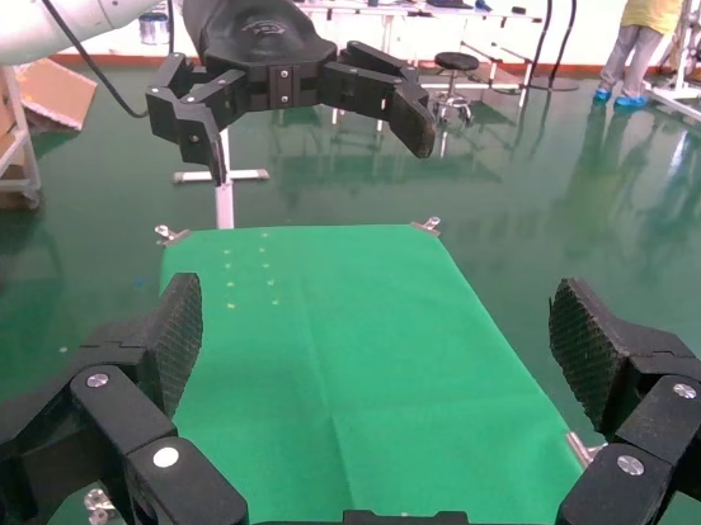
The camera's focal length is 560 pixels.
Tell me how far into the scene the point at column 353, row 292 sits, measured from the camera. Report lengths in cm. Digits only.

130.3

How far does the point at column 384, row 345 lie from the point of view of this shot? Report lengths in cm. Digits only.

114.7

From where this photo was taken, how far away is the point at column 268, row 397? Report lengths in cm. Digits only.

101.8

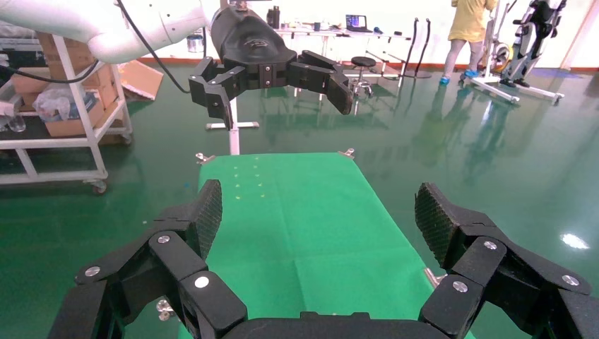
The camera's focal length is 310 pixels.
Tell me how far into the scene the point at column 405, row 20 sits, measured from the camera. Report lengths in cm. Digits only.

389.5

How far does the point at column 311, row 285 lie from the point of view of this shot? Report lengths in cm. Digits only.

89.9

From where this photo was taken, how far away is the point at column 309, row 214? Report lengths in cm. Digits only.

117.2

